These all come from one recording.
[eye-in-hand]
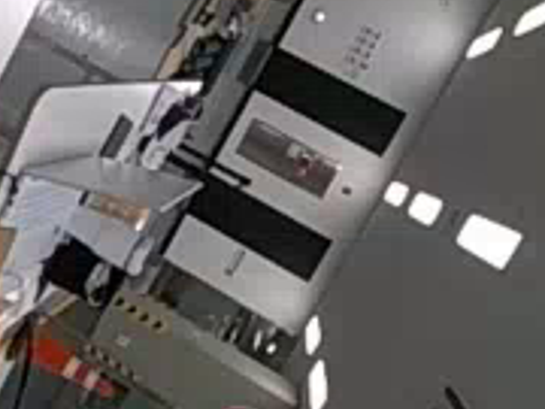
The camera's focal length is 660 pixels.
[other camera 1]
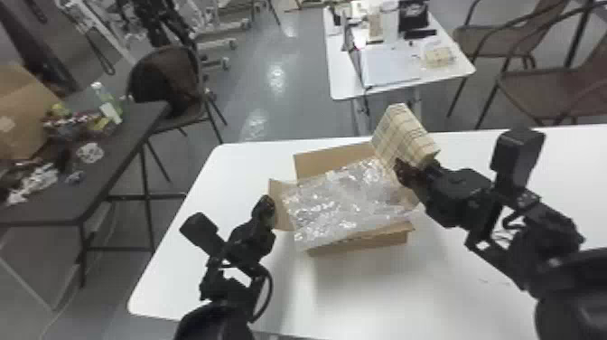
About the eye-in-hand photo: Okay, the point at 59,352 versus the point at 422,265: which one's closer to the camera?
The point at 59,352.
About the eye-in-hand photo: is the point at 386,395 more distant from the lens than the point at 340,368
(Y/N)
N.
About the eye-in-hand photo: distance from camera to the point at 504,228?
5.2 meters.
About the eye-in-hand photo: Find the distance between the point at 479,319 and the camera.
4.7 meters.
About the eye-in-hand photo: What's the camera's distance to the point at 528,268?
4.5 meters.
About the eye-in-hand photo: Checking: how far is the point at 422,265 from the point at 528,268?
2.1 meters.
